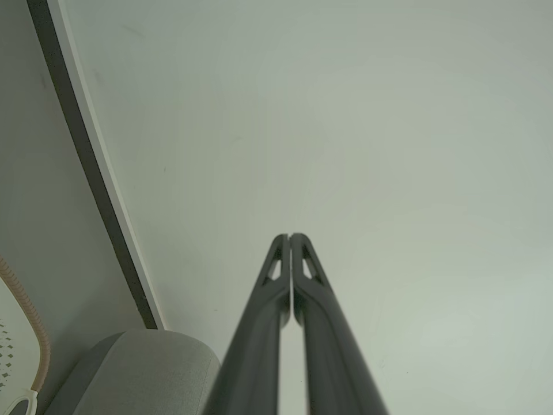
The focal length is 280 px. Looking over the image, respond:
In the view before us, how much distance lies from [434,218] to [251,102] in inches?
20.75

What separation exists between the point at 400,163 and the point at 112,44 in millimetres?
648

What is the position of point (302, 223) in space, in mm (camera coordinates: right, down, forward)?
(68, 43, 731)

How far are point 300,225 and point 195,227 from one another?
0.921ft

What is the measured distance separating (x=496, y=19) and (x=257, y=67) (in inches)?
17.68

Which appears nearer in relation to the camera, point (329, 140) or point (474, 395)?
point (329, 140)

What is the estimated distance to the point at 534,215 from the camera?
67.0 centimetres

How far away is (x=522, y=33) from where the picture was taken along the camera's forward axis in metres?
0.499

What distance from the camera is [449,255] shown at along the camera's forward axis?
0.748 metres

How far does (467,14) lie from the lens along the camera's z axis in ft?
1.623

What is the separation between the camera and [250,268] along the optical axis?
81.7 centimetres

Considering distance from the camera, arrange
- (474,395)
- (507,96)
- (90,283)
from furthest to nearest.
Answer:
(474,395), (90,283), (507,96)

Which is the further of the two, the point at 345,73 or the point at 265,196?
the point at 265,196

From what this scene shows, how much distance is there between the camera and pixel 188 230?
2.506 ft

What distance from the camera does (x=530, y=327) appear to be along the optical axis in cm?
85.9

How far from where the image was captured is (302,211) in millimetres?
714

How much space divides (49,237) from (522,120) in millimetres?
1032

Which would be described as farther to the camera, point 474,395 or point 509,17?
point 474,395

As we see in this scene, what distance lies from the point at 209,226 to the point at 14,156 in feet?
1.356

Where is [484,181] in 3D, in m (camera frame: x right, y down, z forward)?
(0.492, -0.061, 0.643)

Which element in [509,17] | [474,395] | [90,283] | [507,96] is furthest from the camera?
[474,395]

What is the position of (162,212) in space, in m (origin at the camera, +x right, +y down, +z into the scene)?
(-0.299, 0.013, 0.741)

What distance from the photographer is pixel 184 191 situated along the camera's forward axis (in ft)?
2.316
